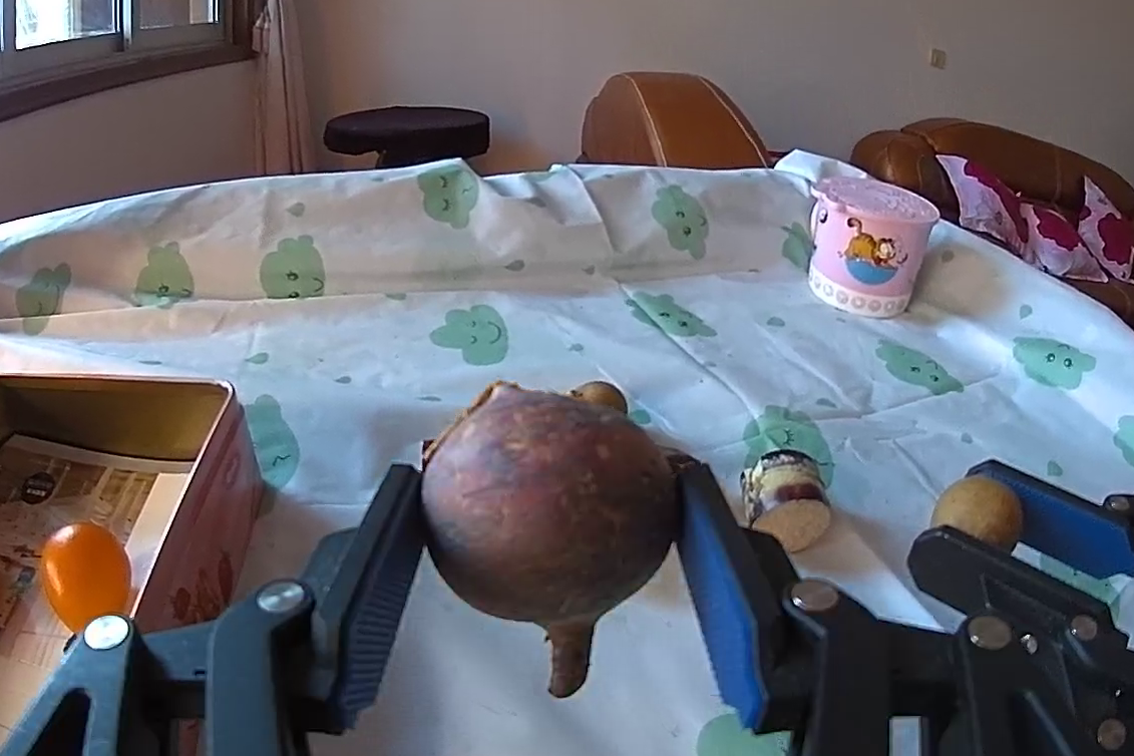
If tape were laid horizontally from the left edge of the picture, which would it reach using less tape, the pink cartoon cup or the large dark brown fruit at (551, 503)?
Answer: The large dark brown fruit.
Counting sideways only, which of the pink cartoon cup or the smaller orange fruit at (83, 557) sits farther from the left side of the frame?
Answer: The pink cartoon cup.
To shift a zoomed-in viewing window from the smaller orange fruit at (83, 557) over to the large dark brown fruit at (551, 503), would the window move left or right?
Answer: Right.
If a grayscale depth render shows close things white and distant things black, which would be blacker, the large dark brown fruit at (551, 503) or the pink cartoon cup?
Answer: The pink cartoon cup.
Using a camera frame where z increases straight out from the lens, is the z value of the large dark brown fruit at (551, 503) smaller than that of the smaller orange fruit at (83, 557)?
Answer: Yes.
